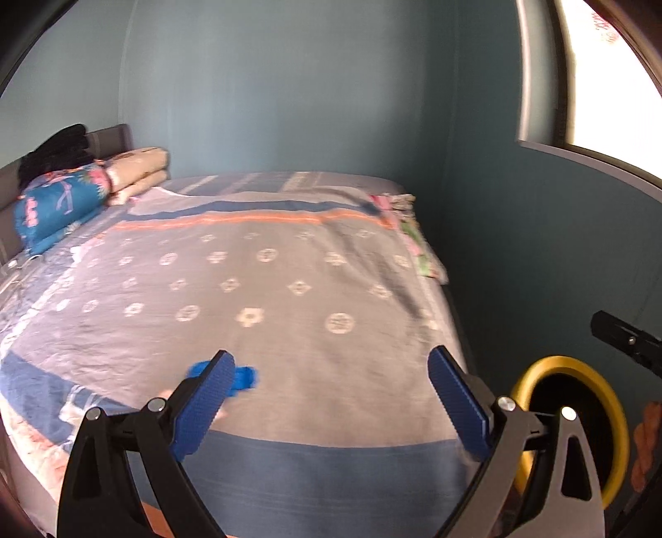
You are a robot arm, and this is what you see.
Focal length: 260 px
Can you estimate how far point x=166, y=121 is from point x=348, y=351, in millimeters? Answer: 2185
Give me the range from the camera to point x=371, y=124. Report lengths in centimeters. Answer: 136.0
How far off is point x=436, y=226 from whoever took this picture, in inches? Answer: 64.3
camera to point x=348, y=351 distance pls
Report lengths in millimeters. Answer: 381
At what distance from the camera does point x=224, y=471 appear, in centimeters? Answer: 20.9
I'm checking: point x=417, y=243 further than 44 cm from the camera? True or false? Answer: true
